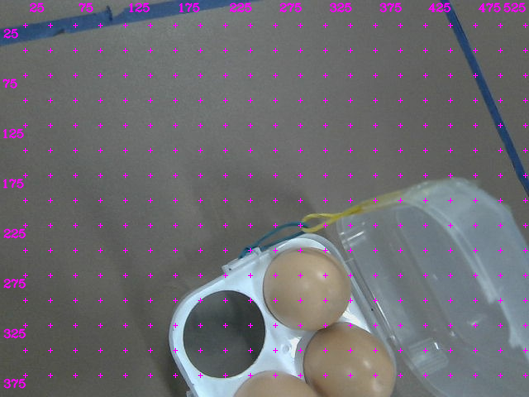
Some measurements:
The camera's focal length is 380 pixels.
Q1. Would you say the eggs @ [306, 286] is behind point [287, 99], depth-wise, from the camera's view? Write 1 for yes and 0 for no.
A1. 0

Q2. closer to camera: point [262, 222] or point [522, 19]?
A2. point [262, 222]

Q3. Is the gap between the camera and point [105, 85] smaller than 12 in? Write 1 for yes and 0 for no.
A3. 1

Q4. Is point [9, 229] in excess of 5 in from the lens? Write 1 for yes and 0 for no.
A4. 1

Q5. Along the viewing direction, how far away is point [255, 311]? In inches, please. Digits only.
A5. 8.3

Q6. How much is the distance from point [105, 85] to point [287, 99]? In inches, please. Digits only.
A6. 4.4

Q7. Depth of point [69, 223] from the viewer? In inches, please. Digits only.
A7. 8.1

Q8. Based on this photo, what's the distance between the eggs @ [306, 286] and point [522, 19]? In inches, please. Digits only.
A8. 12.8

